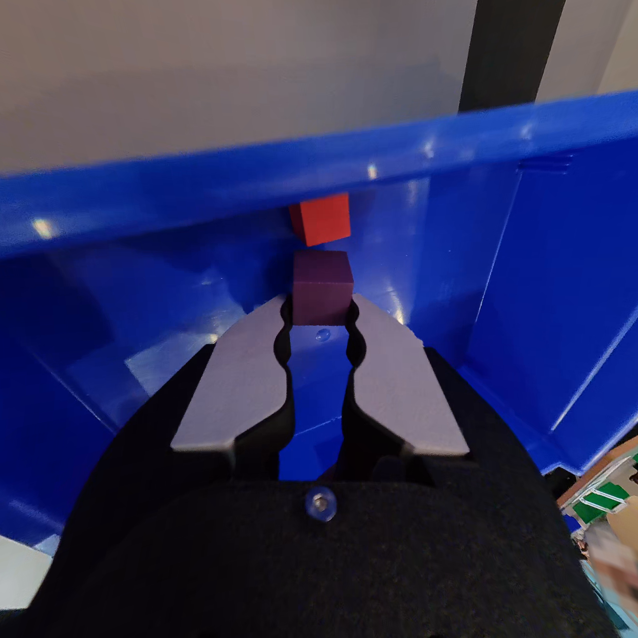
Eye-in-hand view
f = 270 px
What is the range offset of pixel (555, 428) behind pixel (291, 253)? Use cm.
Answer: 5cm.
distance pixel (467, 339) and pixel (481, 233)
Use cm.
Answer: 10cm.
Going by depth from the camera, is pixel (481, 233) the nearer one relative to pixel (467, 339)? Write 1 for yes and 0 for no.
Answer: 1
I want to know how far pixel (291, 253) is from pixel (517, 380). Use cm.
Answer: 19cm.
how far is it pixel (165, 352) to pixel (555, 428)
Use cm.
Answer: 26cm.
What's the camera depth reading for pixel (165, 352)? Use cm.
Answer: 14cm.
Tell me how far into the scene pixel (517, 380) sits, measured from the camera. Use cm.
Answer: 20cm.
